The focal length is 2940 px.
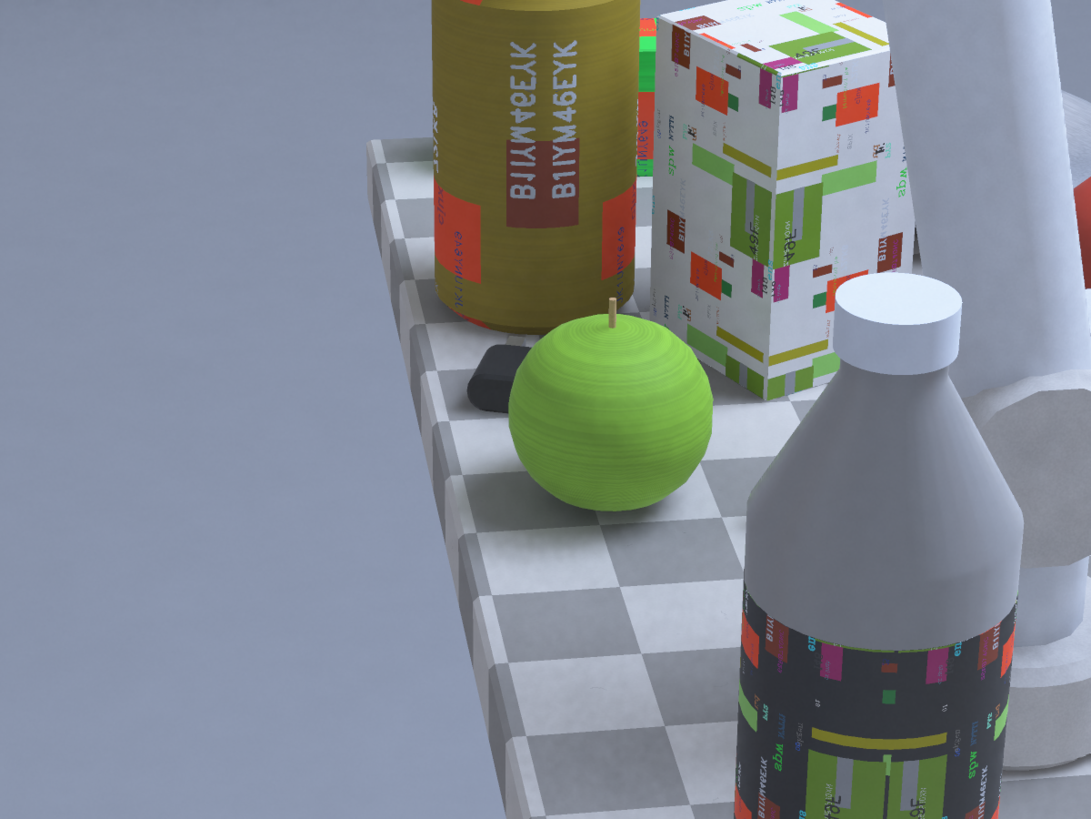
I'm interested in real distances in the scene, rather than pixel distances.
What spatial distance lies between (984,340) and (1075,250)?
0.035m

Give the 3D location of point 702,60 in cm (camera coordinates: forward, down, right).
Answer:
(105.8, -12.5, 5.6)

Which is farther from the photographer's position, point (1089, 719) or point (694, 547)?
point (694, 547)

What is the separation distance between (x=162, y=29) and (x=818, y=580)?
295.9 cm

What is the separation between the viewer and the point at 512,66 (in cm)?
107.4

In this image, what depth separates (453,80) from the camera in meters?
1.091

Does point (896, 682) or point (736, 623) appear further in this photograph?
point (736, 623)

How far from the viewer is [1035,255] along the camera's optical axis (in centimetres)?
80.1

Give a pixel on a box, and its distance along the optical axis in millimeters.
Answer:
(773, 182), 1040 millimeters

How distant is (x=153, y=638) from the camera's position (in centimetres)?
229.6

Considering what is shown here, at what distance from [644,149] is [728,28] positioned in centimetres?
20.7

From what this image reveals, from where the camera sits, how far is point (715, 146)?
3.492ft

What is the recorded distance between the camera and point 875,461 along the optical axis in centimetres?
69.7

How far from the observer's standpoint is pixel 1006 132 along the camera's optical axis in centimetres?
78.3

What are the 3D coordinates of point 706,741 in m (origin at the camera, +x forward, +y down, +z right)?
(0.875, 0.099, 0.048)

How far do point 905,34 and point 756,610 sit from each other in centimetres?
16.5

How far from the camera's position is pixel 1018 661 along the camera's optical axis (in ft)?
2.789

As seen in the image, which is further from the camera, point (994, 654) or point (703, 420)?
point (703, 420)
